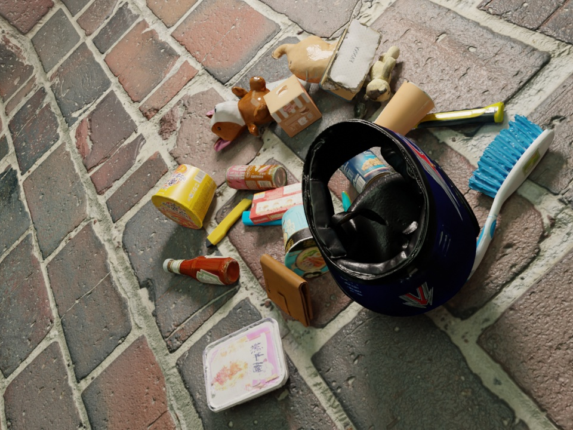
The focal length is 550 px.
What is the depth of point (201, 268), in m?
1.21
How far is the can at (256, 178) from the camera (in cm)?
127.6
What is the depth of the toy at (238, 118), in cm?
138.4
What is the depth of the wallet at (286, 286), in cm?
105.3
